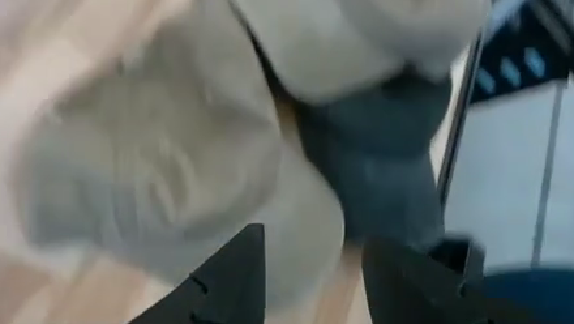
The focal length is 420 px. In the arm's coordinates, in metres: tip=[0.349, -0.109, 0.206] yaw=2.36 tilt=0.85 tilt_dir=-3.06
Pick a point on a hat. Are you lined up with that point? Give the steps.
Hat: pixel (175, 175)
Going straight down, the gripper lands at: (102, 268)
Error right in the image: about 0.033 m
Error up in the image: about 0.062 m
Image right, in the arm's axes = (cos(yaw), sin(yaw)) = (cos(2.36), sin(2.36)) = (-0.710, 0.704)
Image up, in the arm's axes = (-sin(yaw), cos(yaw)) = (-0.704, -0.710)
Move = error right * image right + error up * image up = 0.033 * (-0.710, 0.704) + 0.062 * (-0.704, -0.710) = (-0.067, -0.021) m
Goal = tip + move = (0.349, -0.109) + (-0.067, -0.021) = (0.282, -0.130) m
Length of the move = sqrt((-0.067)^2 + (-0.021)^2) = 0.070 m
Lined up (within 0.02 m)? 0.070 >= 0.02, so no
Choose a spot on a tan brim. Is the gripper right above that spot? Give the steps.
Tan brim: pixel (328, 62)
Going straight down, the gripper lands at: (102, 268)
Error right in the image: about 0.129 m
Error up in the image: about 0.155 m
Image right, in the arm's axes = (cos(yaw), sin(yaw)) = (cos(2.36), sin(2.36)) = (-0.710, 0.704)
Image up, in the arm's axes = (-sin(yaw), cos(yaw)) = (-0.704, -0.710)
Move = error right * image right + error up * image up = 0.129 * (-0.710, 0.704) + 0.155 * (-0.704, -0.710) = (-0.201, -0.019) m
Goal = tip + move = (0.349, -0.109) + (-0.201, -0.019) = (0.148, -0.128) m
Length of the move = sqrt((-0.201)^2 + (-0.019)^2) = 0.202 m
Lined up (within 0.02 m)? 0.202 >= 0.02, so no
